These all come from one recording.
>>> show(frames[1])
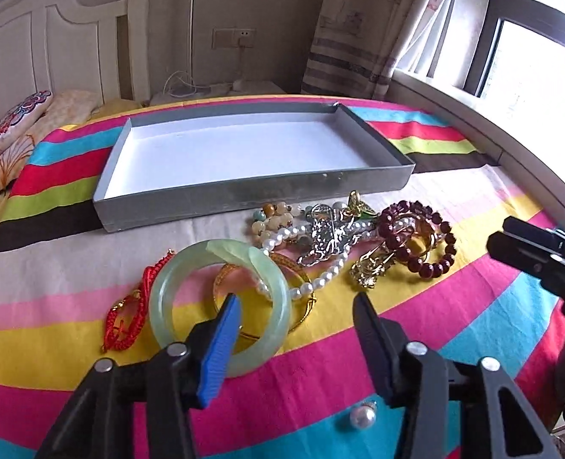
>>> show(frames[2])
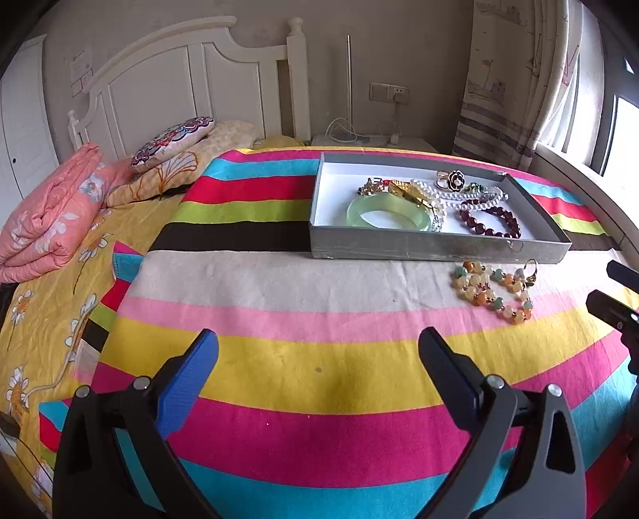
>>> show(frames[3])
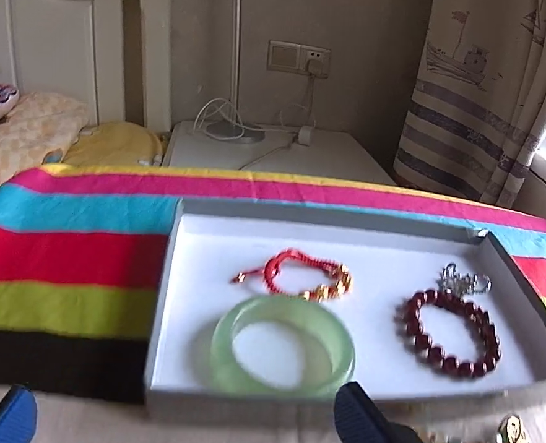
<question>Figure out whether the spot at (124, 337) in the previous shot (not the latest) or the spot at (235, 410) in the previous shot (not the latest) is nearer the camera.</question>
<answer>spot at (235, 410) in the previous shot (not the latest)</answer>
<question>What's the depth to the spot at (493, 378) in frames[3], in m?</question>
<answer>0.213</answer>
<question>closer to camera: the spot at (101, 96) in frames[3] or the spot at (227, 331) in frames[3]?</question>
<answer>spot at (227, 331) in frames[3]</answer>
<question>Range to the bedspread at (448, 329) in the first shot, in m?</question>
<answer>0.148</answer>
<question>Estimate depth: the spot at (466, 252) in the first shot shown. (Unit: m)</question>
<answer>0.203</answer>
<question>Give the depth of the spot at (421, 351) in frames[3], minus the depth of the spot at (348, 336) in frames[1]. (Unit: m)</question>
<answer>0.082</answer>
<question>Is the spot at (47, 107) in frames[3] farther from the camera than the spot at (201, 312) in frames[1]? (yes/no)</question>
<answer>yes</answer>
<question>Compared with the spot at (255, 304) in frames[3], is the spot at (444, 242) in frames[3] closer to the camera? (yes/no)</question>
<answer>no</answer>
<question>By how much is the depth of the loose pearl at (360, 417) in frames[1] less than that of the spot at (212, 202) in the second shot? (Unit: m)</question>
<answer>0.180</answer>
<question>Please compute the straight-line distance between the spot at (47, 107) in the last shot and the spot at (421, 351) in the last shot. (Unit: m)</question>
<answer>0.940</answer>
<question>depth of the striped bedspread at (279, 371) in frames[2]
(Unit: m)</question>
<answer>0.135</answer>
